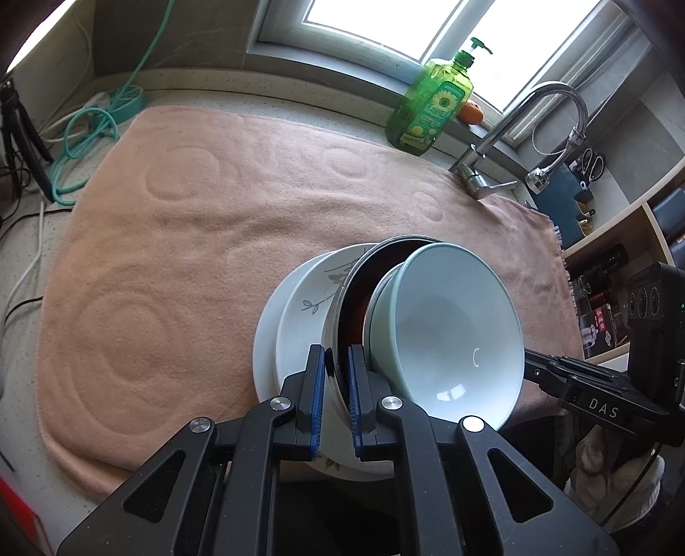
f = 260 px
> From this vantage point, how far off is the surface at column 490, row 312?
0.155 meters.
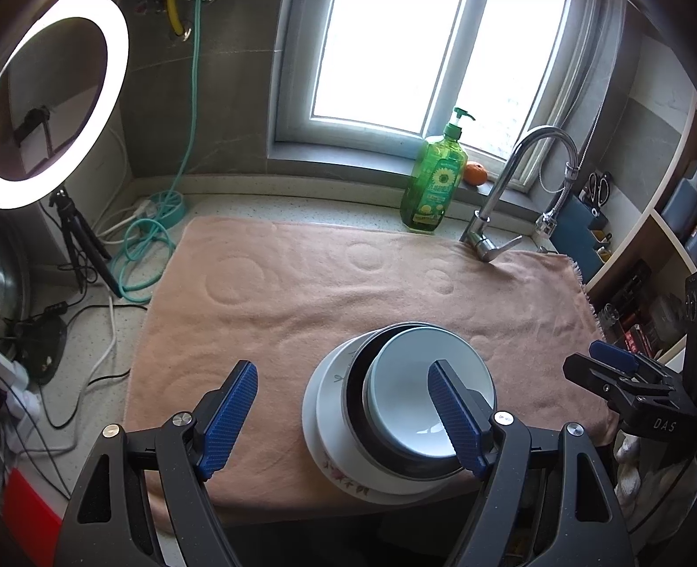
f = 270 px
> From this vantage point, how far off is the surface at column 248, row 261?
0.392 meters.
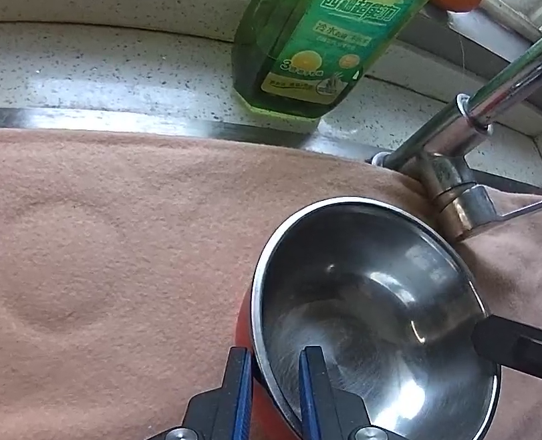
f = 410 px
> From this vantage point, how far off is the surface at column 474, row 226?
0.248 meters.
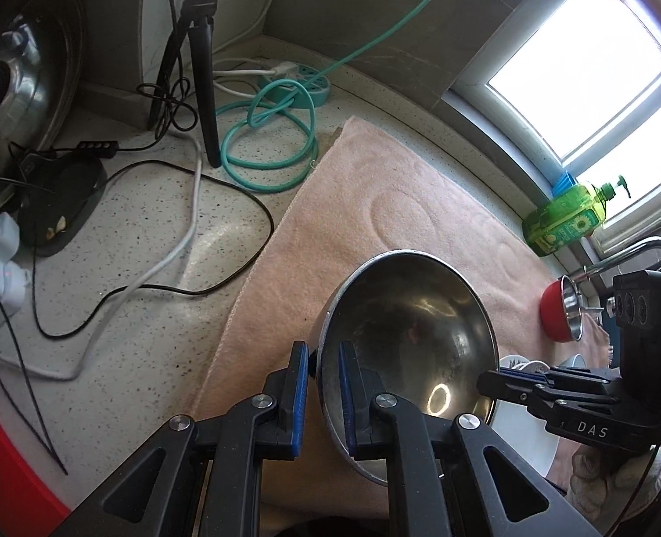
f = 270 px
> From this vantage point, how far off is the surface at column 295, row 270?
0.219 meters.
